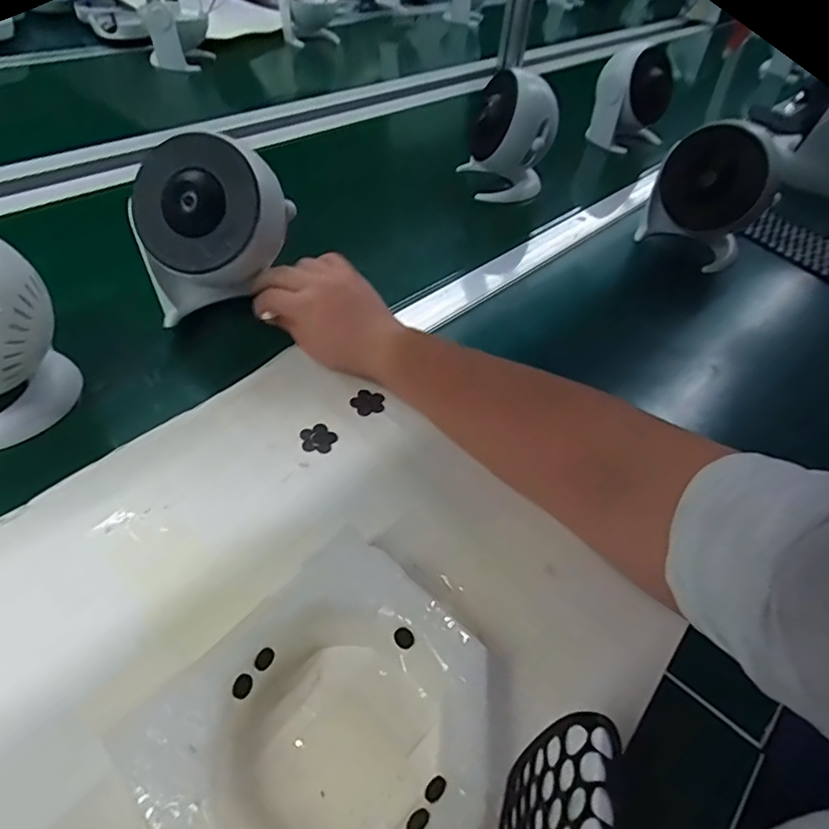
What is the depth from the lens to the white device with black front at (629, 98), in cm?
88.1
